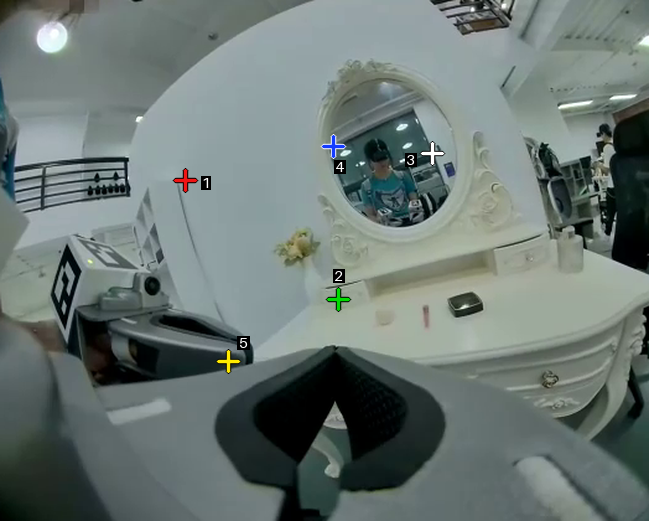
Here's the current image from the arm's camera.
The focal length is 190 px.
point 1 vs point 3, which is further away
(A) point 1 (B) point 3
(A)
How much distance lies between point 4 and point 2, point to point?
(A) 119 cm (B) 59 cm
(B)
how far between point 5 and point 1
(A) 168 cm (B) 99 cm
(A)
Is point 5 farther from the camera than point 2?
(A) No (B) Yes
(A)
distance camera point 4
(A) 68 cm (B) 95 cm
(A)
